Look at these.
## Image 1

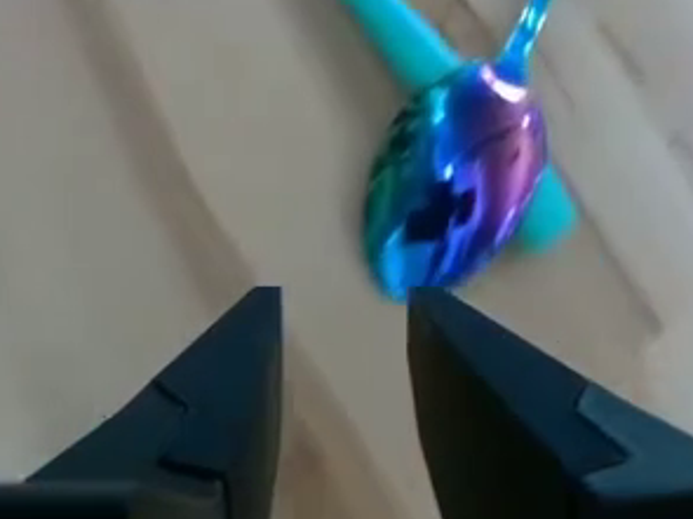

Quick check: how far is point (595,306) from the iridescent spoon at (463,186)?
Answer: ~5.2 centimetres
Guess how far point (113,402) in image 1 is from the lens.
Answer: ~19.6 centimetres
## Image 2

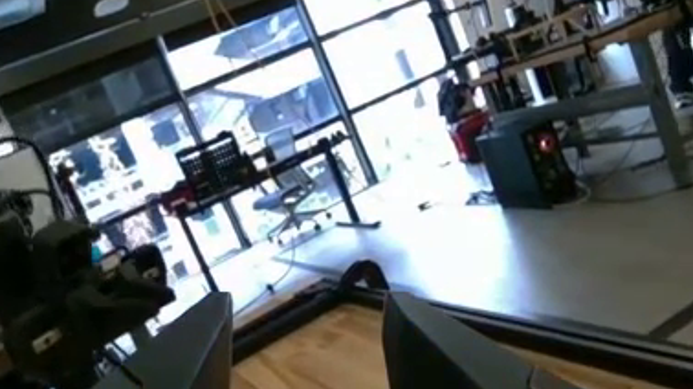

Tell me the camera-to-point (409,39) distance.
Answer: ~552.2 centimetres
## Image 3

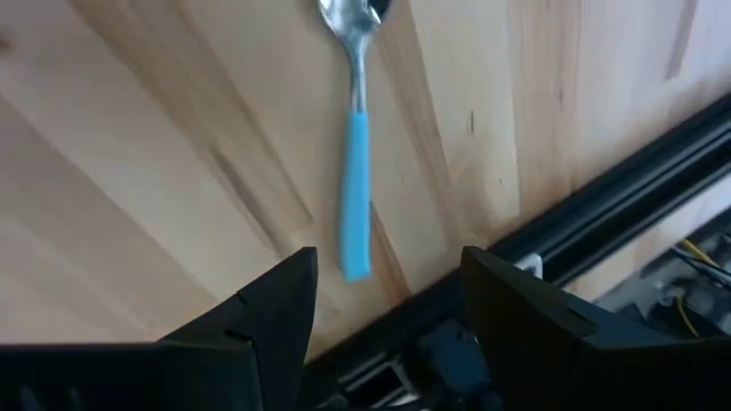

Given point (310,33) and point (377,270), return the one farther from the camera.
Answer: point (377,270)
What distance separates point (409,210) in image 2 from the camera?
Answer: ~504.2 centimetres
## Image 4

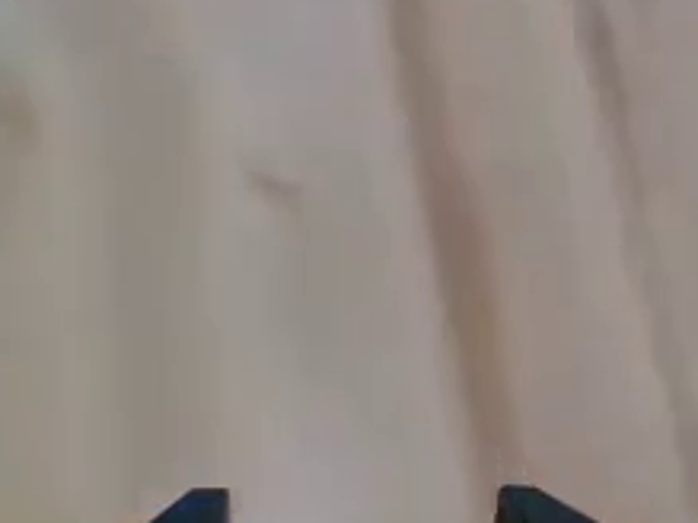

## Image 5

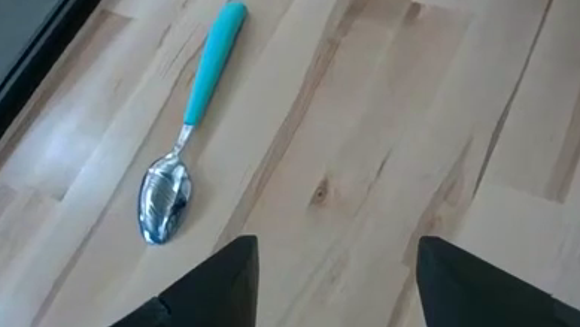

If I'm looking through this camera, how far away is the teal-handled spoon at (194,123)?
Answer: ~34.3 centimetres
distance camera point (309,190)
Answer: ~30.1 centimetres
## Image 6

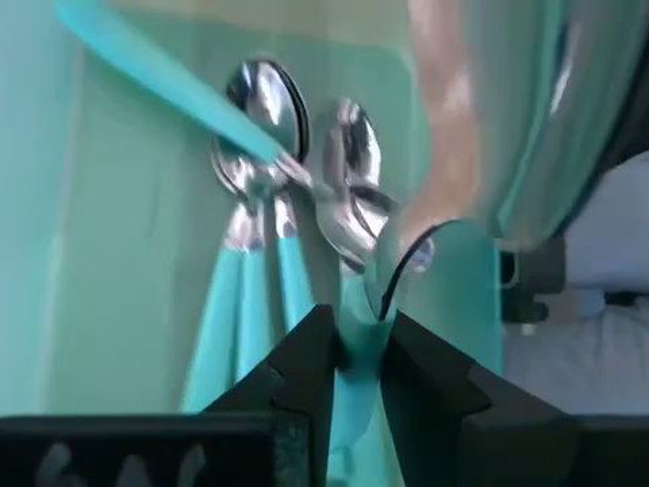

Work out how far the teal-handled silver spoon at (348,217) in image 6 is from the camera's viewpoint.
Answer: ~19.5 centimetres
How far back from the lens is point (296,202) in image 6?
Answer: ~20.0 centimetres
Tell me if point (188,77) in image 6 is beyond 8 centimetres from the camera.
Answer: yep
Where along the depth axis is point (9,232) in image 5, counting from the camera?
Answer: ~35.7 centimetres
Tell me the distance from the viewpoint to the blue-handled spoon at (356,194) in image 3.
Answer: ~16.7 centimetres
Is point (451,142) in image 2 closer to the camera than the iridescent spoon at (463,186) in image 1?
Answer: nope
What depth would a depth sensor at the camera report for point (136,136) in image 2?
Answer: ~471.9 centimetres
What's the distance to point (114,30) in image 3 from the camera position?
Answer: ~10.6 centimetres
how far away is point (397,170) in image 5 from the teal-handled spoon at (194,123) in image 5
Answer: ~14.6 centimetres
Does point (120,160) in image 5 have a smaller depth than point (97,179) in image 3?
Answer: nope
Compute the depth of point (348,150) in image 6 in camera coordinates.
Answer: ~20.1 centimetres
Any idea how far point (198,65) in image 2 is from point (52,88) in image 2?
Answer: ~119.1 centimetres
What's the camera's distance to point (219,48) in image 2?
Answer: ~497.9 centimetres
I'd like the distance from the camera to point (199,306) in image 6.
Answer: ~20.0 centimetres
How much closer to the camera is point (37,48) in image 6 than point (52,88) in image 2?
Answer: 432.6 centimetres
